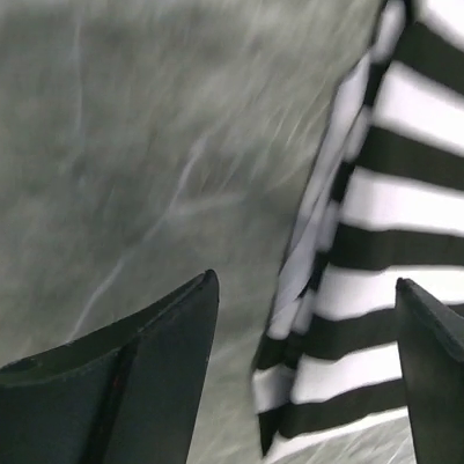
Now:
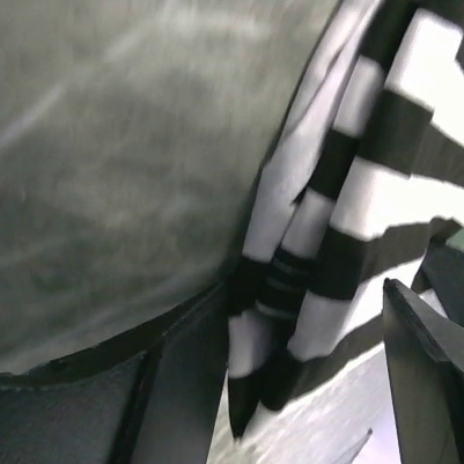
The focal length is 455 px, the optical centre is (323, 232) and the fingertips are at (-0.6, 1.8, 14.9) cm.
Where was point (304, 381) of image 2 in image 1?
[306, 420]
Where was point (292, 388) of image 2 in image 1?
[295, 424]
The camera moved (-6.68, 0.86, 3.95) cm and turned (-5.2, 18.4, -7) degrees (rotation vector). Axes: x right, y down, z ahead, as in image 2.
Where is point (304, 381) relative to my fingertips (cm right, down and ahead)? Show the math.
Match in image 1: (306, 420)
Lens distortion: small
With the camera's turn undone = (306, 420) rotated by (5.2, -18.4, 7) degrees = (134, 372)
Parallax in x = 134 - 304 = -170 px
Pixels from centre = 134 - 323 = -189 px
Depth = (focal length · move right - pixels from centre · move ahead) / parallax = (455 · (-6.68) - (-189) · 3.95) / (-170) = (-3039.4 - (-746.55)) / (-170) = -2292.85 / (-170) = 13.5 cm
Right of the camera = (x - centre x) · depth / focal length = (304 - 323) · 13.5 / 455 = -0.6 cm
Down from the camera = (y - centre y) · depth / focal length = (381 - 232) · 13.5 / 455 = 4.4 cm
From the fingertips = (right, down, depth) - fingertips = (-0.6, 4.4, 13.5) - (-0.6, 1.8, 14.9) = (0.0, 2.6, -1.4) cm
Between the fingers? maybe
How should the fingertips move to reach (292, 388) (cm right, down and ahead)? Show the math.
Match in image 1: (295, 424)
Lens distortion: small
With the camera's turn undone = (295, 424) rotated by (5.2, -18.4, 7) degrees = (121, 376)
Parallax in x = 121 - 292 = -171 px
Pixels from centre = 121 - 323 = -202 px
Depth = (focal length · move right - pixels from centre · move ahead) / parallax = (455 · (-6.68) - (-202) · 3.95) / (-171) = (-3039.4 - (-797.9)) / (-171) = -2241.5 / (-171) = 13.1 cm
Right of the camera = (x - centre x) · depth / focal length = (292 - 323) · 13.1 / 455 = -0.9 cm
Down from the camera = (y - centre y) · depth / focal length = (388 - 232) · 13.1 / 455 = 4.5 cm
From the fingertips = (right, down, depth) - fingertips = (-0.9, 4.5, 13.1) - (-0.6, 1.8, 14.9) = (-0.3, 2.7, -1.8) cm
Between the fingers? maybe
